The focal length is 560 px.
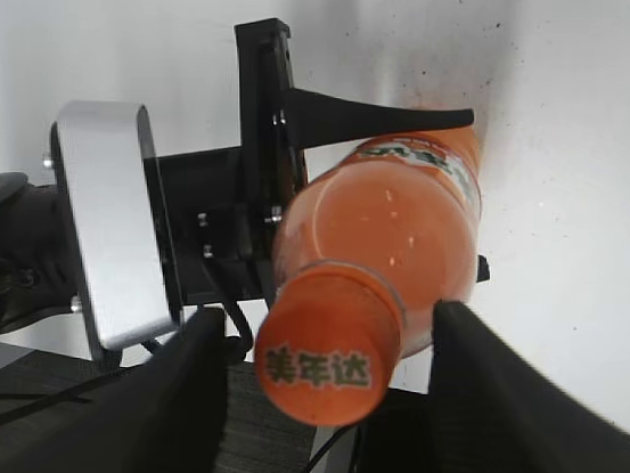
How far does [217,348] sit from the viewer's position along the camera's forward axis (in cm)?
10.9

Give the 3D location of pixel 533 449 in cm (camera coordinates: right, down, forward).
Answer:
(2.7, 2.6, 6.8)

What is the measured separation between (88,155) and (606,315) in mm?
284

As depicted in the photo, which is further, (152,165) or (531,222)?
(531,222)

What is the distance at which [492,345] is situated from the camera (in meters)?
0.10

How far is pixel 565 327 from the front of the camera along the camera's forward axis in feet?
1.06

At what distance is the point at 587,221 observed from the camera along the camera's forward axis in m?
0.30

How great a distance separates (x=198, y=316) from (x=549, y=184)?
0.25m

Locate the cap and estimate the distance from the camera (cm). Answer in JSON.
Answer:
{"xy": [327, 368], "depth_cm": 10.9}

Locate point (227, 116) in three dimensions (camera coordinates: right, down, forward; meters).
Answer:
(-0.059, -0.080, 0.376)

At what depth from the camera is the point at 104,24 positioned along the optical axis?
0.39 m

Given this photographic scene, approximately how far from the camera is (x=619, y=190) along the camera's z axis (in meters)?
0.29

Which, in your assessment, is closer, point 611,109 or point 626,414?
point 611,109

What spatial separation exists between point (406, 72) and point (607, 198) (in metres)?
0.13

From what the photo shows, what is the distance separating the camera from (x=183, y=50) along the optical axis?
0.38 metres

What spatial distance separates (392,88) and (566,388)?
0.21m

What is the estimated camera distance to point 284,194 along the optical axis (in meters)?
0.22

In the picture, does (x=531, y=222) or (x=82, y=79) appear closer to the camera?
(x=531, y=222)
